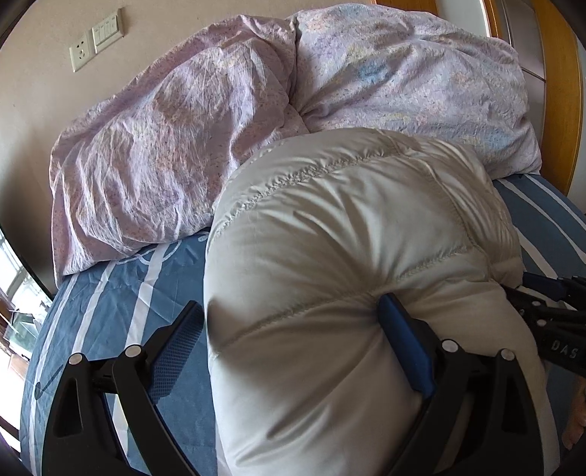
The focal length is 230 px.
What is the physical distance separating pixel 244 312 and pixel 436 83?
1.331 ft

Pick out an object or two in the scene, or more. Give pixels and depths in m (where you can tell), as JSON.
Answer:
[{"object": "wooden wardrobe", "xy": [557, 86]}, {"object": "blue striped bed sheet", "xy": [115, 294], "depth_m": 0.283}, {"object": "window", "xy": [9, 294]}, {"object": "crumpled lilac floral duvet", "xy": [255, 105], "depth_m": 0.275}]

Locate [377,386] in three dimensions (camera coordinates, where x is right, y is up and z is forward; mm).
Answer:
(34, -59, 75)

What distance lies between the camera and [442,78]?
249 mm

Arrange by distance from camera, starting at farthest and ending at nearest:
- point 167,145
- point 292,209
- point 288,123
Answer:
point 288,123 → point 167,145 → point 292,209

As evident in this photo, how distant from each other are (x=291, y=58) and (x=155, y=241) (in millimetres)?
369

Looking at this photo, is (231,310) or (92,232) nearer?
(231,310)

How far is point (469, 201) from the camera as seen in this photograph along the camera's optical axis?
0.432 ft

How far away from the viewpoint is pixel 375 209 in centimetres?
12.9

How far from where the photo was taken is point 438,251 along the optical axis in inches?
4.51

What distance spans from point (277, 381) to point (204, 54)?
40.4 cm

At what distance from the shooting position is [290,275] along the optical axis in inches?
4.28

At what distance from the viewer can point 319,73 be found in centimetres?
28.9

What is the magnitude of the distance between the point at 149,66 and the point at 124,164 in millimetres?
176

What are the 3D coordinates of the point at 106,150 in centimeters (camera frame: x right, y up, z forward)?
(-31.4, 14.6, 27.9)

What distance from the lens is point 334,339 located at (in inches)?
3.71

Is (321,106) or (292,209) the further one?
(321,106)

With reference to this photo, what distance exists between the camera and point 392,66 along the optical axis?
0.858 feet
